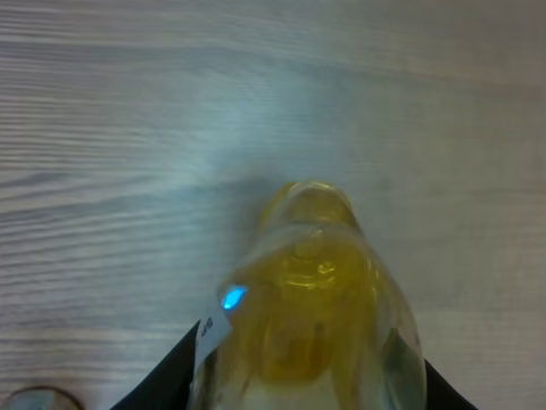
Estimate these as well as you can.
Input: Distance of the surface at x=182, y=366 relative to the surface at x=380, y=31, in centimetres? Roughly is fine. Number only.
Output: 30
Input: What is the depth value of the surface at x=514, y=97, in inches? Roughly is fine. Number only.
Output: 12
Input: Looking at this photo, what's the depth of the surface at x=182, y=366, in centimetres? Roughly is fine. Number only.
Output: 7
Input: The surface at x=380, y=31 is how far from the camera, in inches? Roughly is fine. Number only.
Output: 12
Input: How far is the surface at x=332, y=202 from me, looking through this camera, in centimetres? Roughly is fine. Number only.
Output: 30
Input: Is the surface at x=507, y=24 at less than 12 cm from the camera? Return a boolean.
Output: False
